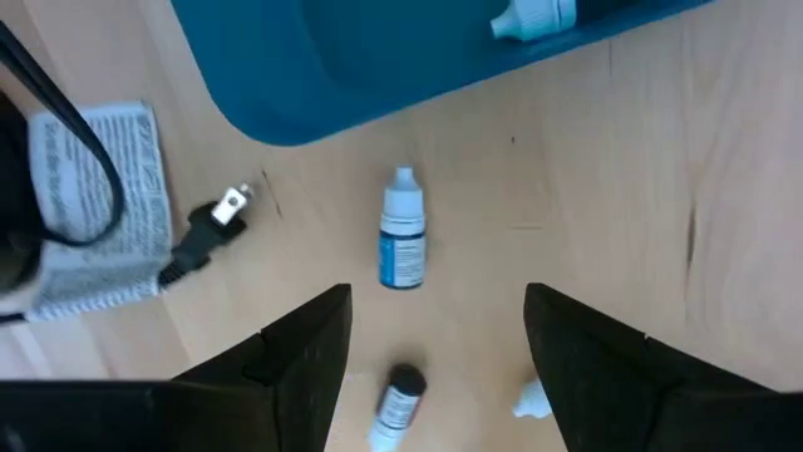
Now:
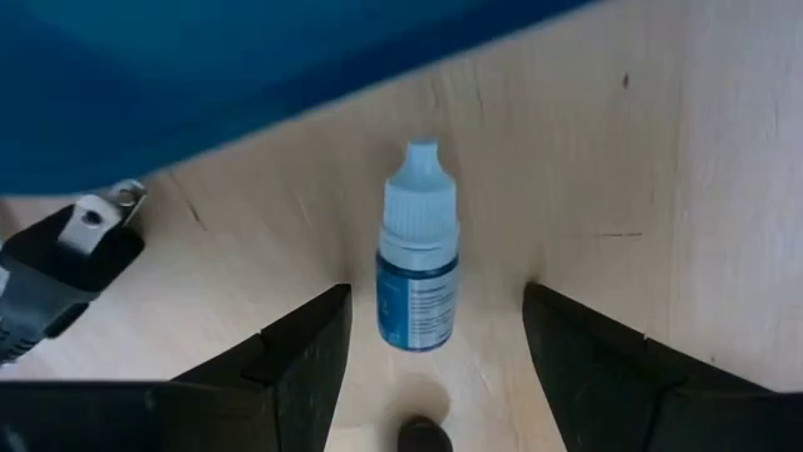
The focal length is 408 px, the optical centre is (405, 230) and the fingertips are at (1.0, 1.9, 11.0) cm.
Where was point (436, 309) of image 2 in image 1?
[410, 261]
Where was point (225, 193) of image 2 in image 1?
[297, 198]
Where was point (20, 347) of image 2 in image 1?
[176, 275]
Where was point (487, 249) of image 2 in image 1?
[448, 232]
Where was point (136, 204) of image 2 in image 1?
[249, 200]
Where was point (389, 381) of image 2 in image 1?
[382, 325]
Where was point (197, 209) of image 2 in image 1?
[280, 208]
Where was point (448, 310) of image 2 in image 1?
[419, 264]
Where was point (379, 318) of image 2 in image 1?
[379, 269]
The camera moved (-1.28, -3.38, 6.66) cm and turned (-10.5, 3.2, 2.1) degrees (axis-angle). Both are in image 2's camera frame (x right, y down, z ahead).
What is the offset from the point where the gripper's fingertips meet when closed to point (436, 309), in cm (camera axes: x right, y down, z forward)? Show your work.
Match in image 1: (410, 261)
Lens distortion: small
With the camera's turn undone = (410, 261) rotated by (10.5, -3.2, -2.1) degrees = (387, 186)
Parallax in y = 186 − 309 = -123 px
Pixels from centre = 186 − 230 = -44 px
Depth = (focal length × move down − pixels from centre × move ahead) ÷ parallax = (408 × (-3.38) − (-44) × 6.66) ÷ (-123) = (-1379.04 − (-293.04)) ÷ (-123) = -1086 ÷ (-123) = 8.8 cm
Right of the camera = (x − centre x) × depth ÷ focal length = (436 − 405) × 8.8 ÷ 408 = 0.7 cm
Down from the camera = (y − centre y) × depth ÷ focal length = (309 − 230) × 8.8 ÷ 408 = 1.7 cm
Offset = (right, down, depth) − fingertips = (0.7, 1.7, 8.8) − (1.0, 1.9, 11.0) = (-0.3, -0.2, -2.2) cm
If I closed now, would that point be between the fingertips? yes
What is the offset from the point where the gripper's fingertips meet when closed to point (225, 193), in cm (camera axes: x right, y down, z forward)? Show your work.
Match in image 1: (297, 198)
Lens distortion: small
With the camera's turn undone = (297, 198) rotated by (10.5, -3.2, -2.1) degrees = (266, 124)
Parallax in y = 124 − 193 = -69 px
Pixels from centre = 124 − 230 = -106 px
Depth = (focal length × move down − pixels from centre × move ahead) ÷ parallax = (408 × (-3.38) − (-106) × 6.66) ÷ (-69) = (-1379.04 − (-705.96)) ÷ (-69) = -673.08 ÷ (-69) = 9.8 cm
Right of the camera = (x − centre x) × depth ÷ focal length = (225 − 405) × 9.8 ÷ 408 = -4.3 cm
Down from the camera = (y − centre y) × depth ÷ focal length = (193 − 230) × 9.8 ÷ 408 = -0.9 cm
Offset = (right, down, depth) − fingertips = (-4.3, -0.9, 9.8) − (1.0, 1.9, 11.0) = (-5.3, -2.8, -1.2) cm
If I closed now, would that point be between the fingertips? no
